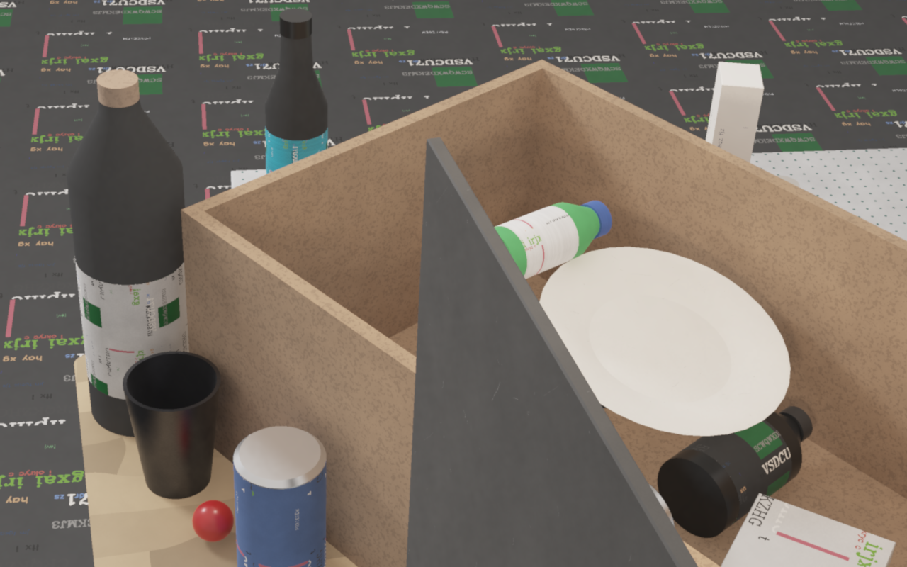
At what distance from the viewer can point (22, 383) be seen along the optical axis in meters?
2.526

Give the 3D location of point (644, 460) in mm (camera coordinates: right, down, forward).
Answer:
(160, 148, 1310)

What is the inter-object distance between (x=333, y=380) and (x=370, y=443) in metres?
0.052

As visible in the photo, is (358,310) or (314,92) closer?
(358,310)

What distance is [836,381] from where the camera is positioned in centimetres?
129.5

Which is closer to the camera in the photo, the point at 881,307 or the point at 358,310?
the point at 881,307

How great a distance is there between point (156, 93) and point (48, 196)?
449 mm

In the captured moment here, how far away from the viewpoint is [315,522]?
1.129 meters

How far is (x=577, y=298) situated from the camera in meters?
1.251

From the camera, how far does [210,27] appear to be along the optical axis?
3.608m

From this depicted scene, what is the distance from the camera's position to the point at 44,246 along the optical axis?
2.846 metres

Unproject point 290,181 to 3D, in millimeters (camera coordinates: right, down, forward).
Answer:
(-129, -81, 1242)

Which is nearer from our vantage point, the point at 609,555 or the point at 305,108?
the point at 609,555

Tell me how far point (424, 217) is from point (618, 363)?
0.391 m

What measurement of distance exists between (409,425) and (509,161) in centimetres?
43.3

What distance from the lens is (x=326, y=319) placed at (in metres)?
1.096

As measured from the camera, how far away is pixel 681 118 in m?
3.366
